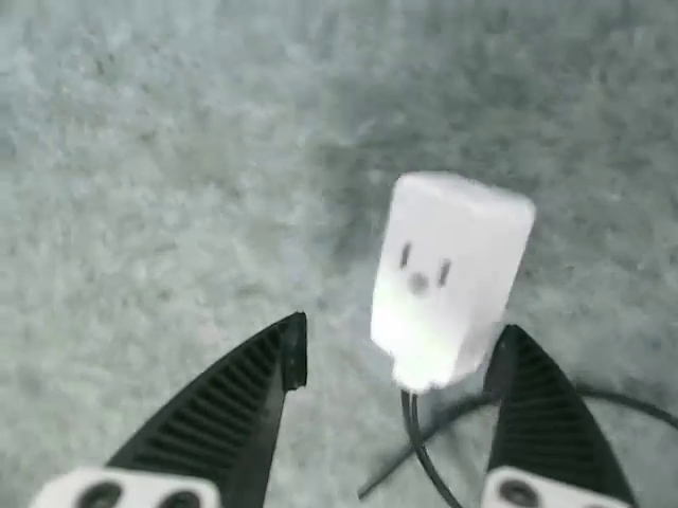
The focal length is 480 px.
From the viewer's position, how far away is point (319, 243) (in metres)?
0.140

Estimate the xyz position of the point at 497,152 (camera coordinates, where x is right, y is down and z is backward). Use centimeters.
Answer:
(4.0, -2.7, -12.8)

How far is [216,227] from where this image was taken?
0.458 feet

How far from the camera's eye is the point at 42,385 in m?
0.162

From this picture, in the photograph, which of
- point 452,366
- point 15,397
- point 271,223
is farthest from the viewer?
point 15,397

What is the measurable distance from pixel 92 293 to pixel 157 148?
0.052m

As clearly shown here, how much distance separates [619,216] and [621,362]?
0.047 metres

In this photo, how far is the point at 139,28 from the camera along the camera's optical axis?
12.3cm

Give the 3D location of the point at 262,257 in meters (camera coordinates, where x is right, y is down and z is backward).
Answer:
(-0.026, 0.001, -0.142)

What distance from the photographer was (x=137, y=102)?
0.424 ft

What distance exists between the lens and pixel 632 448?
0.515 feet

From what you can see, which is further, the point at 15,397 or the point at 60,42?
the point at 15,397

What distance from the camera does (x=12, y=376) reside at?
161 mm

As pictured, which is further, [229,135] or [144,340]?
[144,340]

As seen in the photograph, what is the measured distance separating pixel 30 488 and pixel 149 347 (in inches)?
3.28

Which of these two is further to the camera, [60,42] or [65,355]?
[65,355]

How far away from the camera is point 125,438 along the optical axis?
168 mm

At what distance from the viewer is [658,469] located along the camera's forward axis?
0.159m

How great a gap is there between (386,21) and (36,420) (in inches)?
6.79

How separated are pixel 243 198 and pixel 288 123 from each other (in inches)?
0.99

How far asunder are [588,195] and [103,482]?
128 millimetres

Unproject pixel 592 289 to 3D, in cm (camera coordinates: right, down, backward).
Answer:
(7.0, 1.0, -13.9)

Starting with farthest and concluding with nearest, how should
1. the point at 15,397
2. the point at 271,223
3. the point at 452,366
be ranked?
the point at 15,397
the point at 271,223
the point at 452,366
